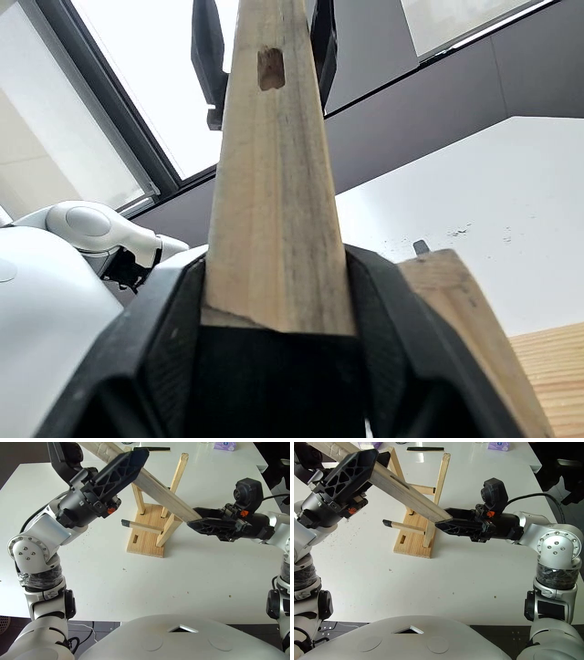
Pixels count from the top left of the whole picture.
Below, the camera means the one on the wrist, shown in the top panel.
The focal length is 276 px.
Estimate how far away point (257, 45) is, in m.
0.127
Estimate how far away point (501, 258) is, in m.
0.375
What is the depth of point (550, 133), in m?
0.609
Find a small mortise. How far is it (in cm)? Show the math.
Position in the image: (270, 67)
Endpoints: (257, 69), (284, 69)
Span in pixels = 284 - 257 = 27 px
Real span ~ 1.2 cm
Distance from the camera = focal length * real span / span in pixels = 276 * 1.2 / 27 = 12.3 cm
